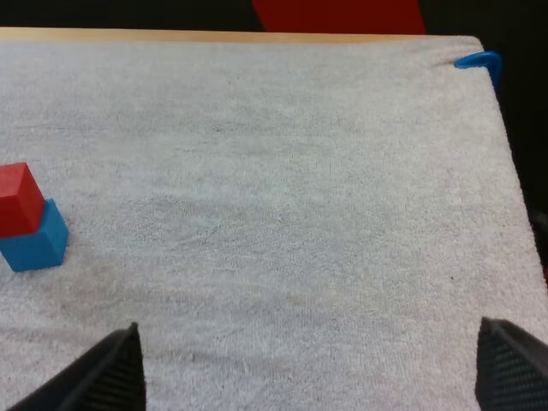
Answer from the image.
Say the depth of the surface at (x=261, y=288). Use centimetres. That's 40.3cm.
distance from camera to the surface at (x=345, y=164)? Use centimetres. The surface at (x=345, y=164) sits about 50.4cm away.
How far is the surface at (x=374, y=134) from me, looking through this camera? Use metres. The camera is 0.536m from the surface at (x=374, y=134).
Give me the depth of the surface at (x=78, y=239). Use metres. The camera is 0.448m from the surface at (x=78, y=239).
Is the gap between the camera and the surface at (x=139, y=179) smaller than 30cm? no
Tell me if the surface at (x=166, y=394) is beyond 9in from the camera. yes
